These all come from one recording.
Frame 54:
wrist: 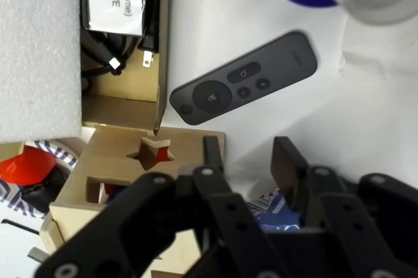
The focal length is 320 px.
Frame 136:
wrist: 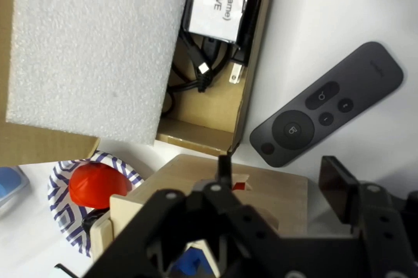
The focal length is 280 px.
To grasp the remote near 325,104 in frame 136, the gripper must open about 2 inches.
